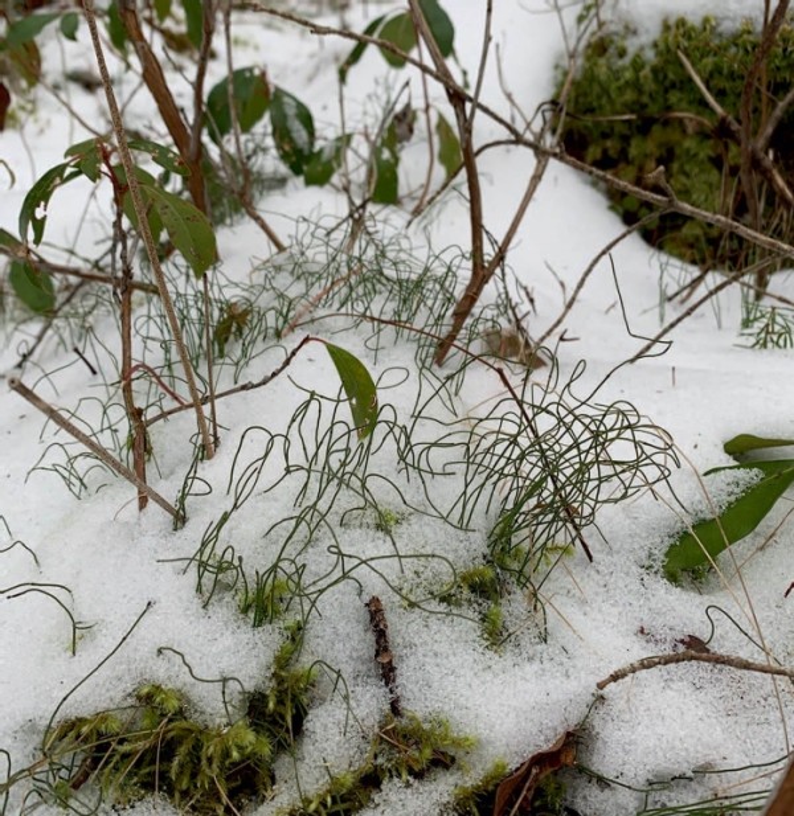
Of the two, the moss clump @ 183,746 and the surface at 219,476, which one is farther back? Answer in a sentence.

The surface at 219,476 is further away.

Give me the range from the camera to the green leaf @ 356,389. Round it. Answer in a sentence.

It's about 63 cm away.

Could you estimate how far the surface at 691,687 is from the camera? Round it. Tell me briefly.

61 cm.

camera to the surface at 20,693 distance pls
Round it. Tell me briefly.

About 61 cm from the camera.

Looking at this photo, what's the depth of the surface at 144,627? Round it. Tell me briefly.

63 cm from the camera.

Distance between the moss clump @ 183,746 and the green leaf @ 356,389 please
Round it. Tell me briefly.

Close to 21 cm.

